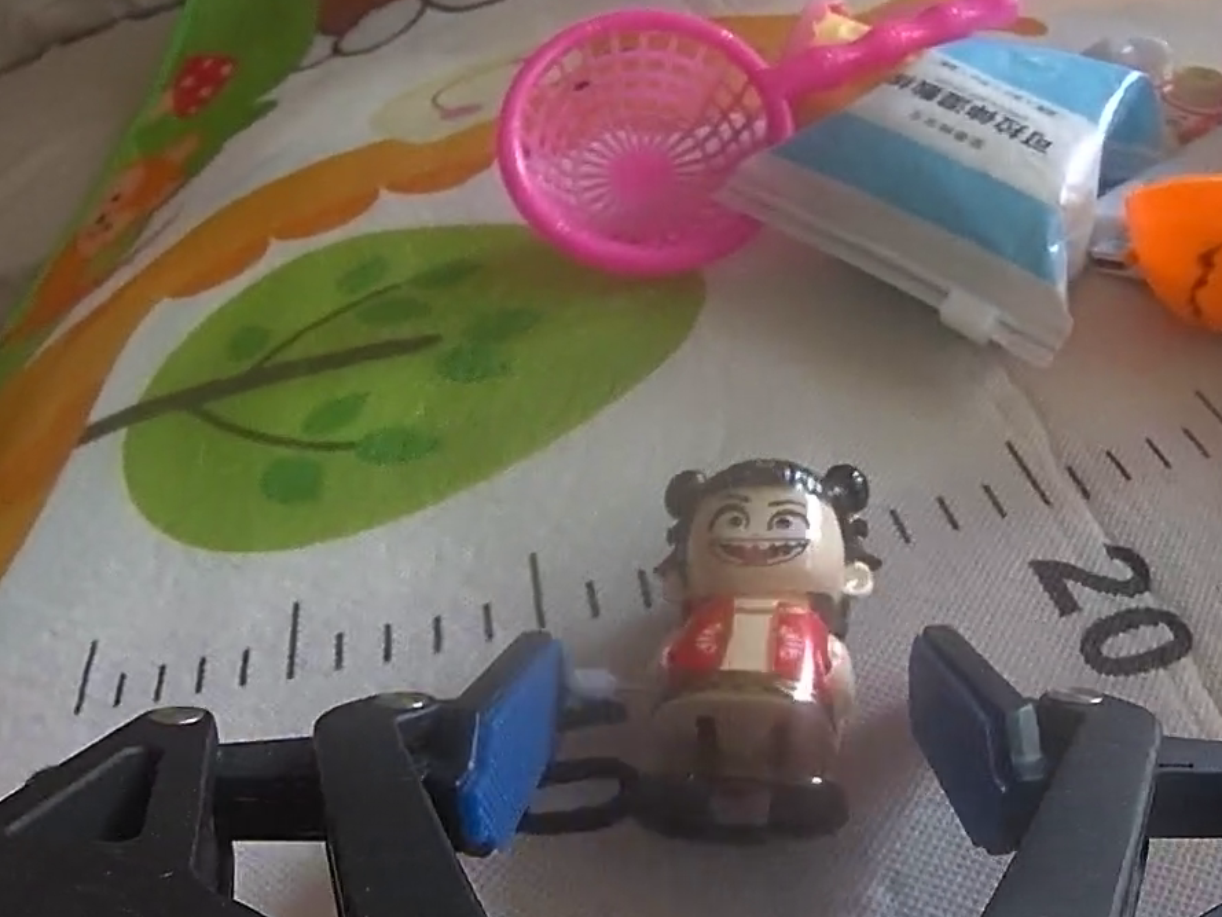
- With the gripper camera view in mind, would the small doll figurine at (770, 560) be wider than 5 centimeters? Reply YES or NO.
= NO
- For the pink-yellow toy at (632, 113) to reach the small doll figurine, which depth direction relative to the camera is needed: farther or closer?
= closer
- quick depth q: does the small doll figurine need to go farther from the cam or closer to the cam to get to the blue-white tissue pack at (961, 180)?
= farther
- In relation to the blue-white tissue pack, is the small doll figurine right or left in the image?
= left
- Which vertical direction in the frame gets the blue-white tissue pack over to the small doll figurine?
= down
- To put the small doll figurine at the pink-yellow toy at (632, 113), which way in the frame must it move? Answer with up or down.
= up
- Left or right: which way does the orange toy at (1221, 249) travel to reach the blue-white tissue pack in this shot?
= left
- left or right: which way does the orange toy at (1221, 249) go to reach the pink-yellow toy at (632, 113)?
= left
